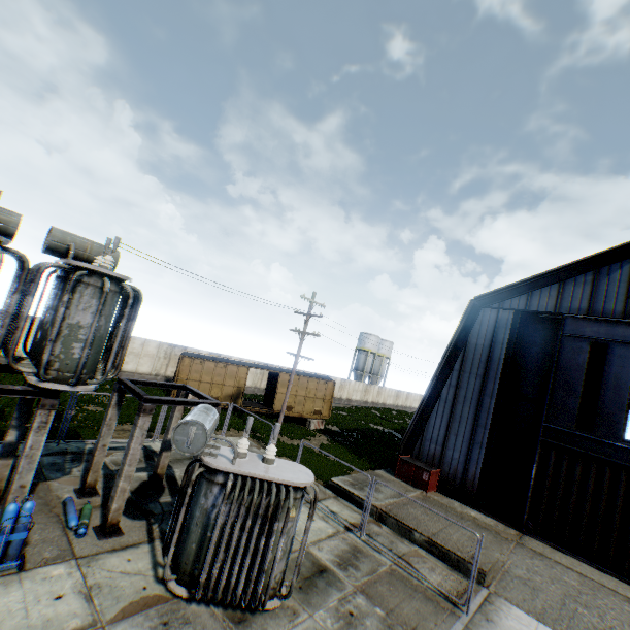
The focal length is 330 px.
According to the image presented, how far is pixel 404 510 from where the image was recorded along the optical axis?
14018mm

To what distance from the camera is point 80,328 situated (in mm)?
7477

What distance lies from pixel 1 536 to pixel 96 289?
5.37m

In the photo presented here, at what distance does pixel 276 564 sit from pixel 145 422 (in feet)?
16.1

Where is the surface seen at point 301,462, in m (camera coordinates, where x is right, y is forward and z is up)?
(-0.76, 18.28, -8.30)

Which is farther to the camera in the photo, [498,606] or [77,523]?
[498,606]

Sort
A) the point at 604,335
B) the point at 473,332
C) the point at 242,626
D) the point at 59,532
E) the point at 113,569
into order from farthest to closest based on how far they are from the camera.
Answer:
1. the point at 473,332
2. the point at 604,335
3. the point at 59,532
4. the point at 113,569
5. the point at 242,626

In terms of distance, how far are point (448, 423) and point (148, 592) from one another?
635 inches

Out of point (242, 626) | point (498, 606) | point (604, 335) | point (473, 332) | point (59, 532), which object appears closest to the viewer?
point (242, 626)

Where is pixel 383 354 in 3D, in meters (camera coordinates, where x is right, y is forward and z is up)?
(13.96, 67.89, -8.27)

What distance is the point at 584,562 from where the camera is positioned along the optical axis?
13.6 metres

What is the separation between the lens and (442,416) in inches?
747

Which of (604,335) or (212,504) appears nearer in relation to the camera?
(212,504)

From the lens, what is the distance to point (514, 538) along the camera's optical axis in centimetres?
1419

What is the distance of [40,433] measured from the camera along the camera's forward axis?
23.8 feet

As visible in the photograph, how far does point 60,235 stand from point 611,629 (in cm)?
1983

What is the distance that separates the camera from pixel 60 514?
8819mm

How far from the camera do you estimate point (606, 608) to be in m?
10.5

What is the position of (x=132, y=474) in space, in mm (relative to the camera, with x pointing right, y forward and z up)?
(-4952, 8802, -4359)

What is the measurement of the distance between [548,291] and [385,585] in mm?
15671

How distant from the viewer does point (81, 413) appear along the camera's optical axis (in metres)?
17.1

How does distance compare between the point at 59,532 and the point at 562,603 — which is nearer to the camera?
the point at 59,532

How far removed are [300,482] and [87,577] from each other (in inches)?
197
